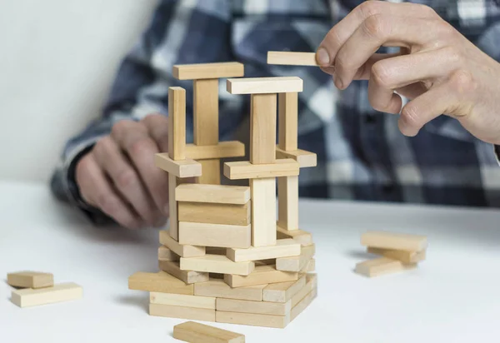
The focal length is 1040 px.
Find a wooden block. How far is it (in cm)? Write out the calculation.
Pixel: (264, 85)
Endpoints: (227, 86), (302, 84)
Apparent span = √((302 − 227)² + (86 − 84)²) = 75 px
Physical span ≈ 7.5 cm
Depth = focal length × physical span / apparent span = 1040 × 7.5 / 75 = 104.0 cm
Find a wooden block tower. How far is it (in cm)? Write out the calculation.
Pixel: (233, 220)
Endpoints: (228, 322), (236, 62)
Apparent span = √((236 − 228)² + (322 − 62)²) = 260 px
Physical span ≈ 26.6 cm
Depth = focal length × physical span / apparent span = 1040 × 26.6 / 260 = 106.4 cm
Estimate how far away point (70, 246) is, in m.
1.305
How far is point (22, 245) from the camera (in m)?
1.305
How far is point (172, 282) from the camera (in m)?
1.078
